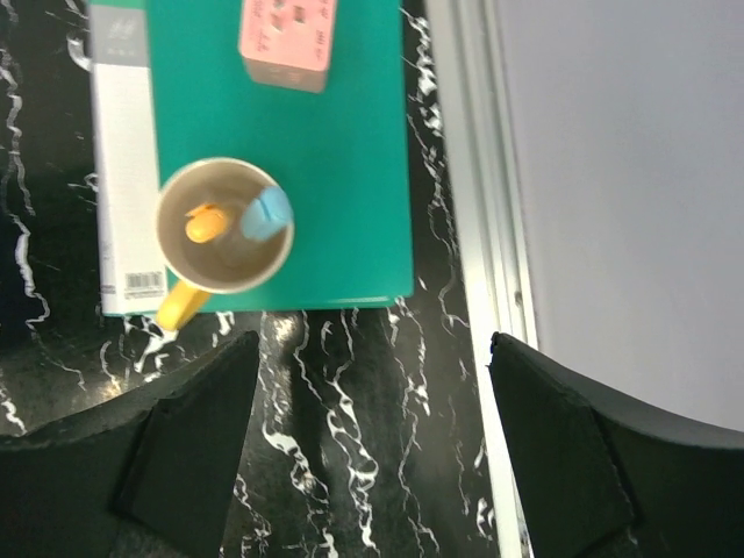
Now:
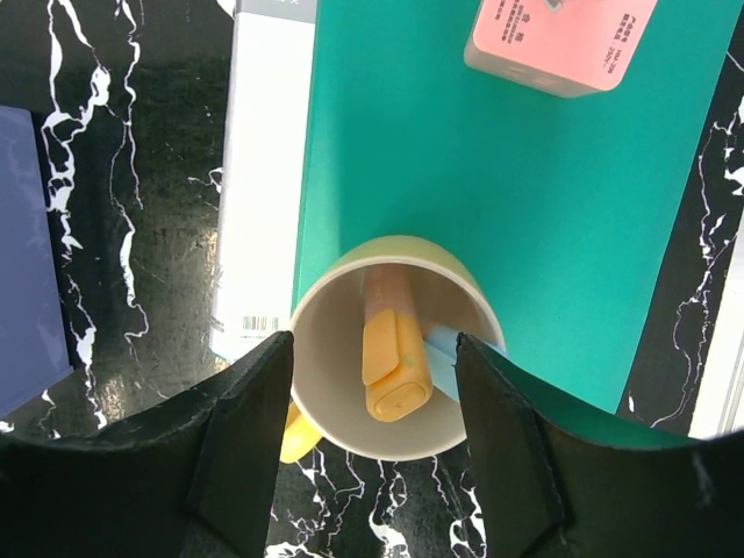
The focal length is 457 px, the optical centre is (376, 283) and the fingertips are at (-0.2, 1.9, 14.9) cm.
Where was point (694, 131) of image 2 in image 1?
[398, 100]
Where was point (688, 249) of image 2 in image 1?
[420, 171]
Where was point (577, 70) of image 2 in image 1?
[301, 62]
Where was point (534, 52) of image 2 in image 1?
[278, 54]
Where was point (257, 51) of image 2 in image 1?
[110, 88]
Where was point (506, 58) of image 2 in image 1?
[263, 61]
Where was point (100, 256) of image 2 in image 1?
out of view
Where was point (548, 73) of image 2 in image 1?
[289, 66]
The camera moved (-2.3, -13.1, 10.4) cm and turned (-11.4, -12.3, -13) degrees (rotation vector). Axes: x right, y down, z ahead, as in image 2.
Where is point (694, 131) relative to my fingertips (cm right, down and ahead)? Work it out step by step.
In image 1: (398, 100)
Lens distortion: small
With the camera's turn undone = (398, 100) rotated by (11.4, 12.3, 13) degrees = (566, -4)
Disparity in y = -4 - 131 = -135 px
Pixels from centre = -4 - 283 = -287 px
Depth = (focal length * move down - pixels from centre * move ahead) / disparity = (457 * (-13.1) - (-287) * 10.4) / (-135) = (-5986.7 - (-2984.8)) / (-135) = -3001.9 / (-135) = 22.2 cm
Right of the camera ~ 15.7 cm
Down from the camera ~ -7.5 cm
From the fingertips = (right, down, depth) - fingertips = (15.7, -7.5, 22.2) - (-0.2, 1.9, 14.9) = (15.9, -9.4, 7.3) cm
Is that point where the fingertips would close? no
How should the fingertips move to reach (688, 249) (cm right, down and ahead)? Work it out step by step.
In image 1: (420, 171)
Lens distortion: small
With the camera's turn undone = (420, 171) rotated by (11.4, 12.3, 13) degrees = (568, 86)
Disparity in y = 86 - 249 = -163 px
Pixels from centre = 86 - 283 = -197 px
Depth = (focal length * move down - pixels from centre * move ahead) / disparity = (457 * (-13.1) - (-197) * 10.4) / (-163) = (-5986.7 - (-2048.8)) / (-163) = -3937.9 / (-163) = 24.2 cm
Right of the camera ~ 16.8 cm
Down from the camera ~ -1.9 cm
From the fingertips = (right, down, depth) - fingertips = (16.8, -1.9, 24.2) - (-0.2, 1.9, 14.9) = (17.0, -3.8, 9.3) cm
Is that point where the fingertips would close? no
